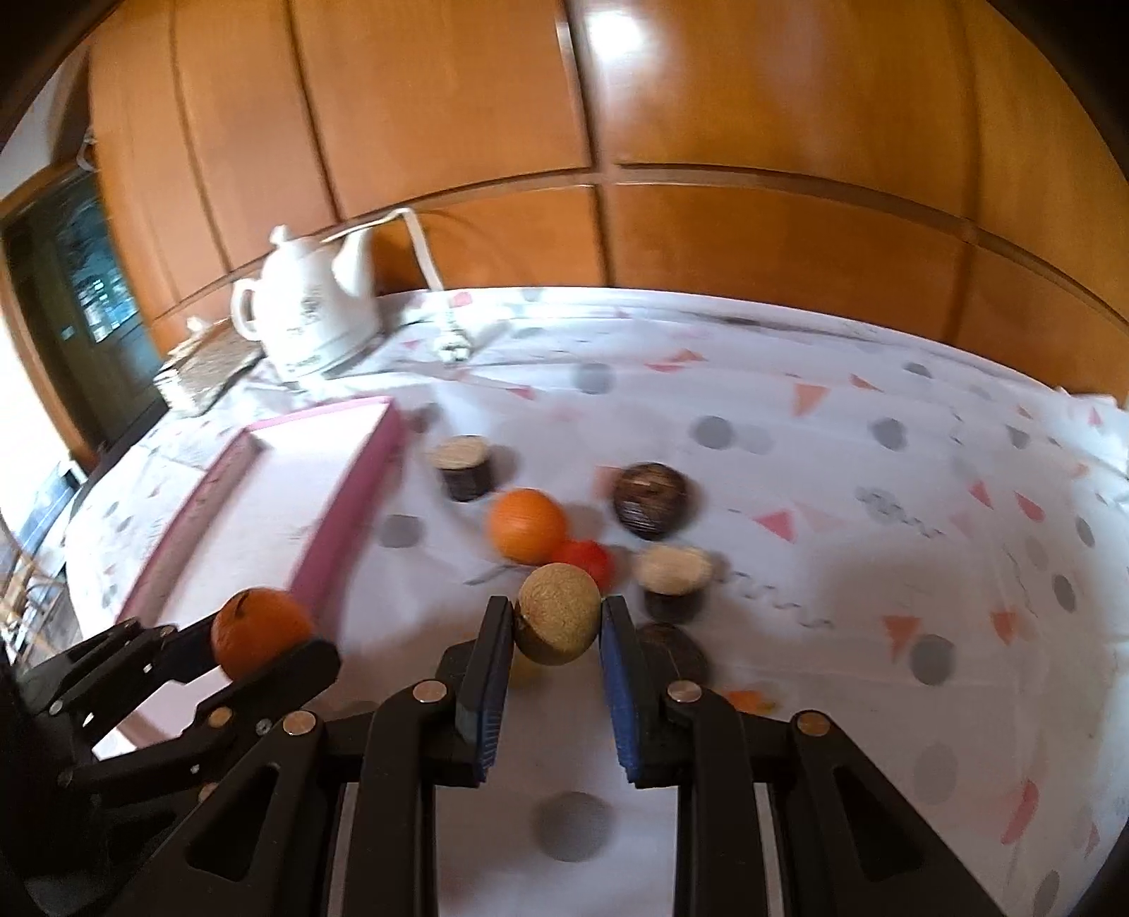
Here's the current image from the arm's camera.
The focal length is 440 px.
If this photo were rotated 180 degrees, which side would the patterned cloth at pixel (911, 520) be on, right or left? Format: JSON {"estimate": "left"}
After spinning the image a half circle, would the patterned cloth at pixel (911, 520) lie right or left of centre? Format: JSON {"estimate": "left"}
